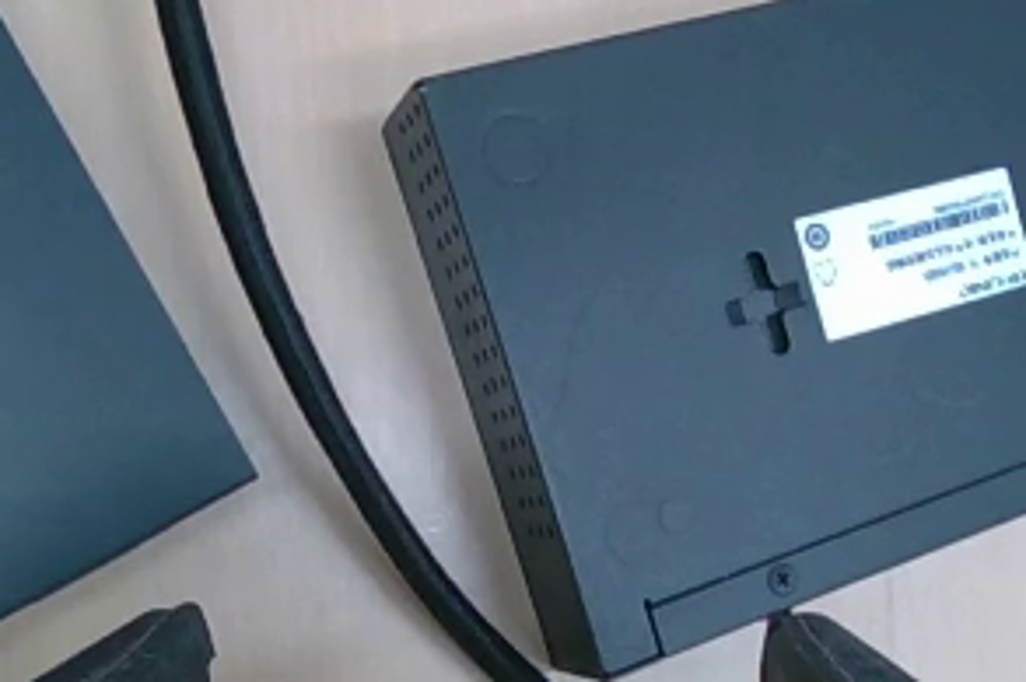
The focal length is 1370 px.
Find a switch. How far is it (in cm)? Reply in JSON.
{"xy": [845, 295], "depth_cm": 23.7}
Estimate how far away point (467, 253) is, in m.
0.218
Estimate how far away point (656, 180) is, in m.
0.227
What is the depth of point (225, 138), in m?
0.219
